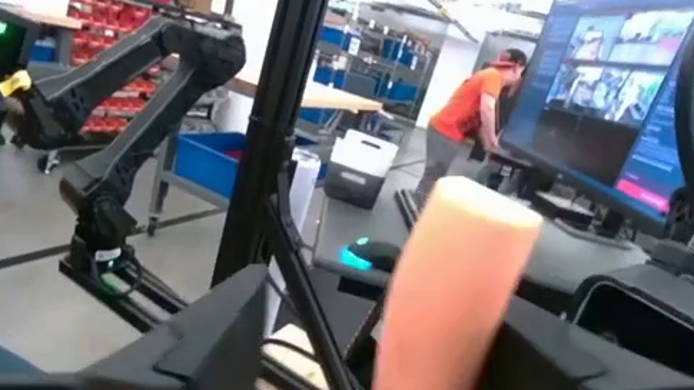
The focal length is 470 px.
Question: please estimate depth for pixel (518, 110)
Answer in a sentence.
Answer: Pixel (518, 110) lies at roughly 124 cm from the camera.

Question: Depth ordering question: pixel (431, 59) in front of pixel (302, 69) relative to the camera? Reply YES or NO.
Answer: NO

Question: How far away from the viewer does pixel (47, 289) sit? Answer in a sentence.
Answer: In camera coordinates, pixel (47, 289) has a depth of 198 cm.

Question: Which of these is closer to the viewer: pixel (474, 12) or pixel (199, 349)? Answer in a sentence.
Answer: Between pixel (199, 349) and pixel (474, 12), the nearer to the camera turns out to be pixel (199, 349).

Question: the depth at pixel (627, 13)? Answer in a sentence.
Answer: Relative to the camera, pixel (627, 13) sits at a depth of 93 cm.

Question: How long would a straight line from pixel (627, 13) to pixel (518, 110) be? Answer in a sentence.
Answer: The distance of pixel (627, 13) from pixel (518, 110) is about 34 cm.

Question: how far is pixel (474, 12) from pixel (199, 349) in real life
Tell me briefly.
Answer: Straight-line distance, pixel (199, 349) to pixel (474, 12): 594 cm.

